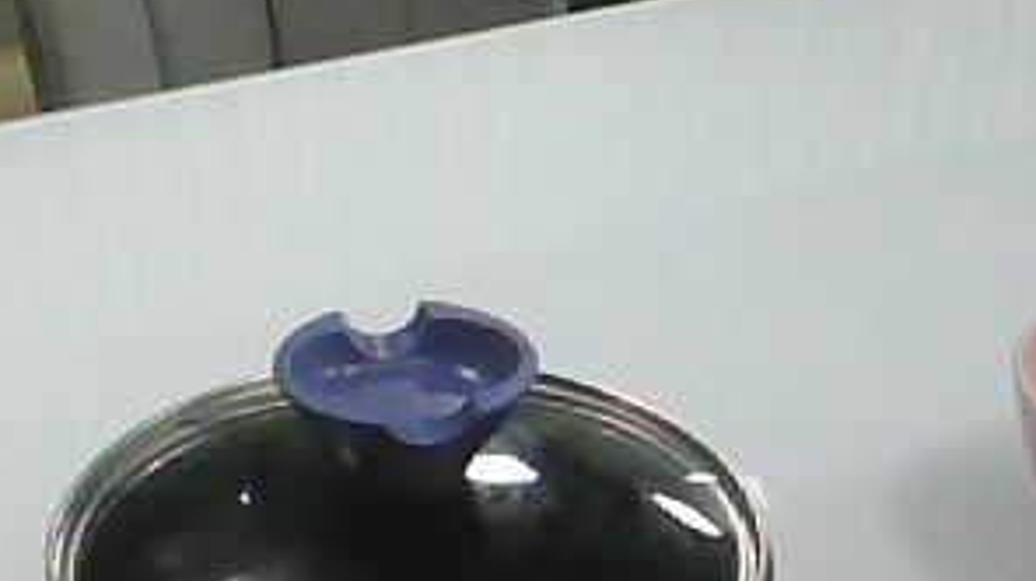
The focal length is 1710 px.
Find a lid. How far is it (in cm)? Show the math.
Position in the image: (232, 523)
Edge pixels: (50, 579), (768, 570)
Apparent span = sqrt((768 - 50)^2 + (579 - 570)^2) = 718 px
Actual span ≈ 16.9 cm
Distance from the camera = focal length * actual span / apparent span = 1710 * 16.9 / 718 = 40.2 cm
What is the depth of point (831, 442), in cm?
61.5
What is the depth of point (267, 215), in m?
0.819
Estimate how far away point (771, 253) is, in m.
0.763
